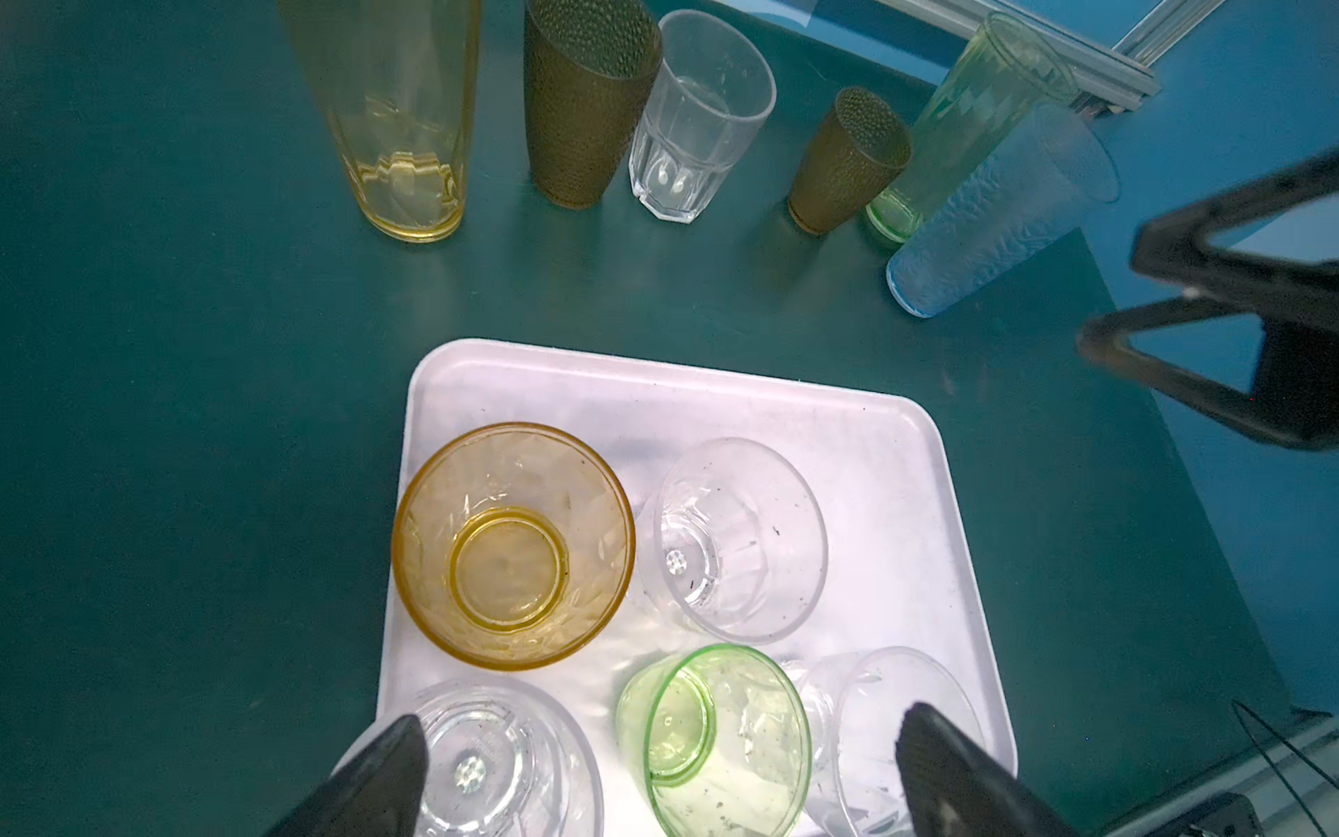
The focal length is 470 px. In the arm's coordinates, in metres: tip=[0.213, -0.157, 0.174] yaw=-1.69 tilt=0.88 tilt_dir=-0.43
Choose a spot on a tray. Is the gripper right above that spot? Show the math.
Tray: pixel (862, 443)
Where the gripper would land: (545, 681)
Error right in the image ≈ 0.225 m
Error up in the image ≈ 0.147 m
Image right, in the arm's axes = (cos(yaw), sin(yaw)) = (cos(-1.69), sin(-1.69)) = (-0.119, -0.993)
Image up, in the arm's axes = (-sin(yaw), cos(yaw)) = (0.993, -0.119)
Move = error right × image right + error up × image up = 0.225 × (-0.119, -0.993) + 0.147 × (0.993, -0.119) = (0.119, -0.241) m
Goal = tip + move = (0.213, -0.157) + (0.119, -0.241) = (0.332, -0.398) m
Distance to move = √(0.119² + (-0.241)²) = 0.269 m
Lined up (within 0.02 m)? 0.269 ≥ 0.02, so no
